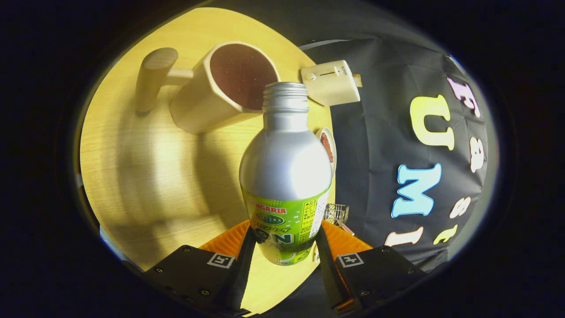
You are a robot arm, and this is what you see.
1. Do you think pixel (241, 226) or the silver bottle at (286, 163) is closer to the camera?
The silver bottle at (286, 163).
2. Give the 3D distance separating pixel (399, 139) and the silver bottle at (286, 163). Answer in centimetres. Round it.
76 centimetres.
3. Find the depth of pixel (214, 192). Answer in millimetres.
192 millimetres.
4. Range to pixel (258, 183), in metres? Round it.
0.08 metres.
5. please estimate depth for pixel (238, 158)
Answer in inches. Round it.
9 inches.
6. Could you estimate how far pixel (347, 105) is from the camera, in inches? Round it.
26 inches.
